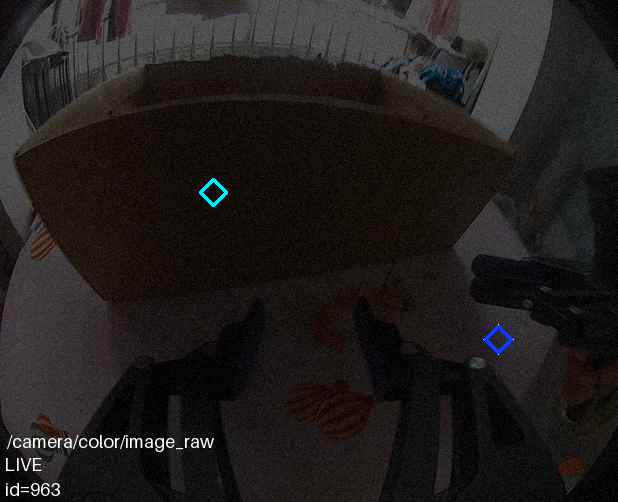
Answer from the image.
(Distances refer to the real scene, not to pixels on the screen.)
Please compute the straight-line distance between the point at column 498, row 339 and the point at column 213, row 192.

0.233 meters

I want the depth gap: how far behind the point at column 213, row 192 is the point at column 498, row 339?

0.064 meters

